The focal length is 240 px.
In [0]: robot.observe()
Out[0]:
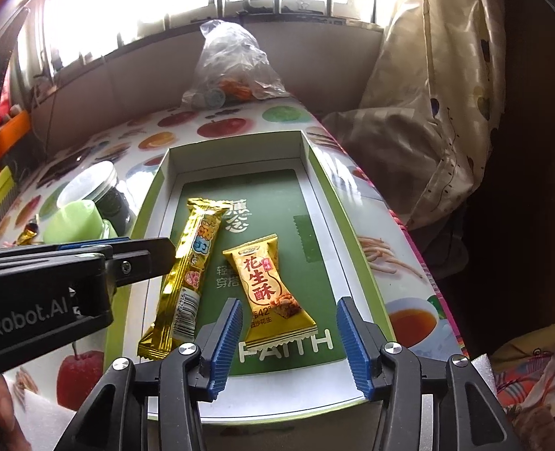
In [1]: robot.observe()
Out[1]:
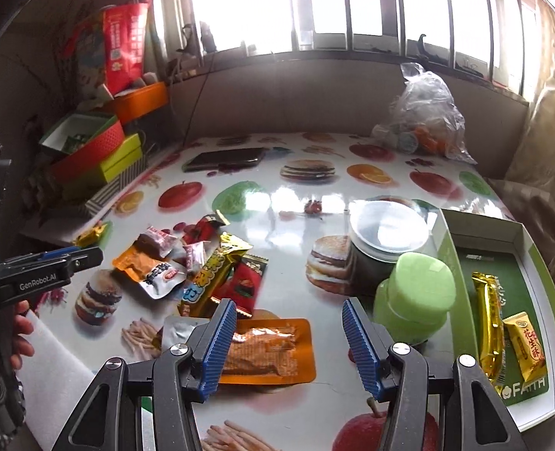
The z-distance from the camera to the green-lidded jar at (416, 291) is 12.3 cm.
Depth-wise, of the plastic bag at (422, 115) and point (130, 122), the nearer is the plastic bag at (422, 115).
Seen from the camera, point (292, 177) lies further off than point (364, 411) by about 26.0 cm.
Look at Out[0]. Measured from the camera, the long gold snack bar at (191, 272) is 14.1 cm away.
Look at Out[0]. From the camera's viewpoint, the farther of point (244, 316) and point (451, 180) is point (451, 180).
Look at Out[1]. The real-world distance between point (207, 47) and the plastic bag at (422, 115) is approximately 60.1 cm.
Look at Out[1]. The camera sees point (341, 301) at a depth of 19.6 cm.
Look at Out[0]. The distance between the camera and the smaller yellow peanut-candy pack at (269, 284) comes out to 12.9 cm.
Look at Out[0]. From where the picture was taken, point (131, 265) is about 8.5 cm away.
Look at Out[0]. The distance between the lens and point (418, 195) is 44.9 cm.
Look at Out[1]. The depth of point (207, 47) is 52.7 cm.
